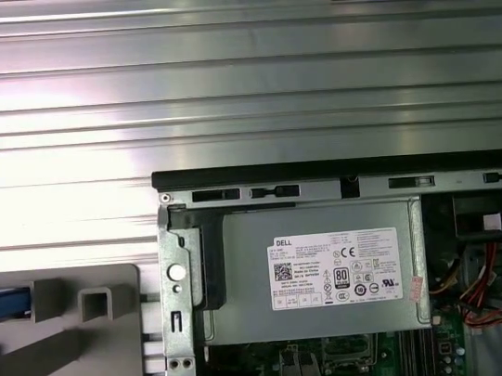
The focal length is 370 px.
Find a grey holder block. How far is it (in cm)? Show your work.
Pixel: (112, 303)
Opposite edges: (78, 306), (133, 301)
Size in the image = √((133 − 78)² + (306 − 301)²) = 55 px
Actual size ≈ 5.2 cm
Depth = focal length × actual size ÷ size in the image = 370 × 5.2 ÷ 55 = 35.0 cm
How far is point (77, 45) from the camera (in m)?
0.384
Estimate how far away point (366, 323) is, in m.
0.215
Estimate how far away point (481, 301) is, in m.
0.317
